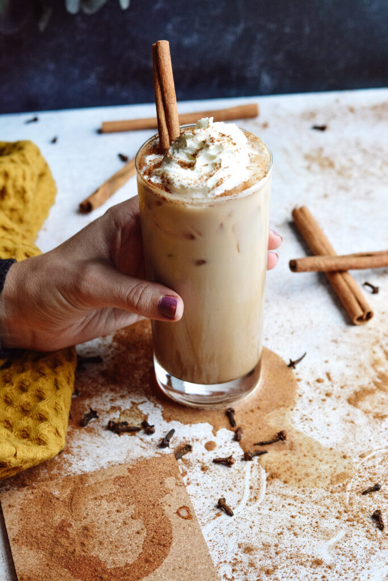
Which is farther from the spot the photo was taken from, the glass base or the swirl of whipped cream?
[A] the glass base
[B] the swirl of whipped cream
[A]
Find the distance between the point at column 297, row 479 and the camera.
[A] 25 centimetres
[B] 51 centimetres
[C] 12 centimetres
[D] 106 centimetres
[B]
Is the point at column 324, row 434 further back in the scene than the glass rim?
[A] Yes
[B] No
[A]
